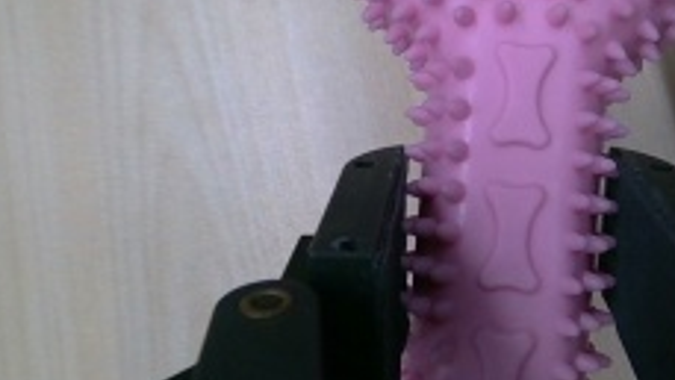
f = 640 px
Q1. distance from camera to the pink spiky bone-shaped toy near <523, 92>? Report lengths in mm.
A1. Its depth is about 77 millimeters.

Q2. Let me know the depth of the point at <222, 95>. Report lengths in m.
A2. 0.181 meters or so.

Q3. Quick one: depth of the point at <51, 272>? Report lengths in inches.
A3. Approximately 7.5 inches.

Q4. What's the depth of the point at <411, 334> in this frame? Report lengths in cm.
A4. It's about 8.4 centimeters away.

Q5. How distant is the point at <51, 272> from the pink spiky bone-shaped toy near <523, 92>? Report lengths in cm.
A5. It comes to 15.4 centimeters.

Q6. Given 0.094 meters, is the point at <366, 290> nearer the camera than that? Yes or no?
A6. Yes.

